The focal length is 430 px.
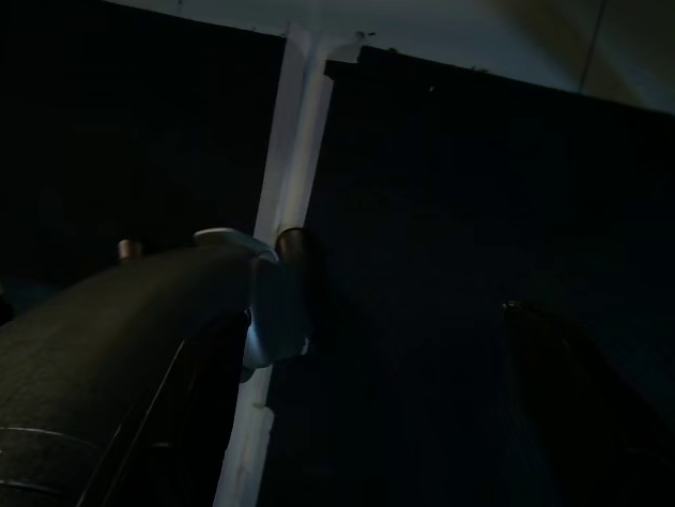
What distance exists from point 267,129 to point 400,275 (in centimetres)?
28.9

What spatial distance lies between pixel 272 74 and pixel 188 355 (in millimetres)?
618

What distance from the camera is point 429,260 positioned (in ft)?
2.08

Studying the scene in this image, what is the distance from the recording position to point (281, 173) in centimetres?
63.7

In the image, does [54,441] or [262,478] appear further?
[262,478]

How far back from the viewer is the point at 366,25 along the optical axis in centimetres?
61.2

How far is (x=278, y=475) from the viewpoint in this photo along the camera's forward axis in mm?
686

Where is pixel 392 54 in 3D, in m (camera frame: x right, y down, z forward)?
(0.077, -0.282, 0.612)

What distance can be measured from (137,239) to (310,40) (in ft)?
1.28

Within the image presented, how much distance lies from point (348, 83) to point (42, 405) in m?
0.58

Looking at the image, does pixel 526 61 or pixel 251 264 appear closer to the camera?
pixel 251 264

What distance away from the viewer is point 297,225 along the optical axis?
2.112 feet

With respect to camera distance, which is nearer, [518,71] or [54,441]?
[54,441]

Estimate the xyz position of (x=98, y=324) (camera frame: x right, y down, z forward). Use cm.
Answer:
(-8.2, 2.5, 15.1)

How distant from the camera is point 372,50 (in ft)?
2.02

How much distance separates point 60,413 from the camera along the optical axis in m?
0.12

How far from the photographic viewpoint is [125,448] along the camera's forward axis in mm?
64

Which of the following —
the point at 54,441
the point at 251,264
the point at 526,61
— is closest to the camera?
the point at 54,441

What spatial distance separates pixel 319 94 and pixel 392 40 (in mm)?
127

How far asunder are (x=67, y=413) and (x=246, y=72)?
0.61 meters

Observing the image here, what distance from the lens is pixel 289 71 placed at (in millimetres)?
625

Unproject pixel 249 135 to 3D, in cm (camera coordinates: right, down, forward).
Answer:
(-13.0, -17.5, 64.3)

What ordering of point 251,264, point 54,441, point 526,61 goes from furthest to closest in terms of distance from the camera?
point 526,61 > point 251,264 > point 54,441
